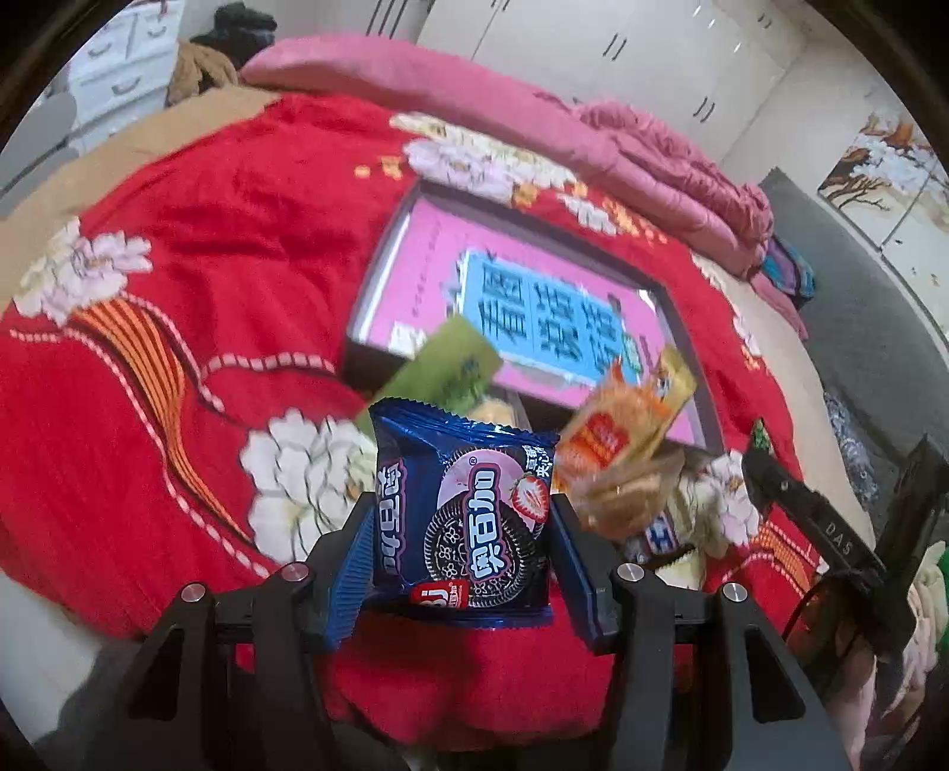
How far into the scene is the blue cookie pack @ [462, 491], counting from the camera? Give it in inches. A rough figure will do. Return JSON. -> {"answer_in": 4}
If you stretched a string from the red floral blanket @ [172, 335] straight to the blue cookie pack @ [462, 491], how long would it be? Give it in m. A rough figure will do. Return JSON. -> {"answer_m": 0.19}
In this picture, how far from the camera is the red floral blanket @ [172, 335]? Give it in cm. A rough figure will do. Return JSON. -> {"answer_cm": 16}
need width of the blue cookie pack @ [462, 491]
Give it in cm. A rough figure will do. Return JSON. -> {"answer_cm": 5}
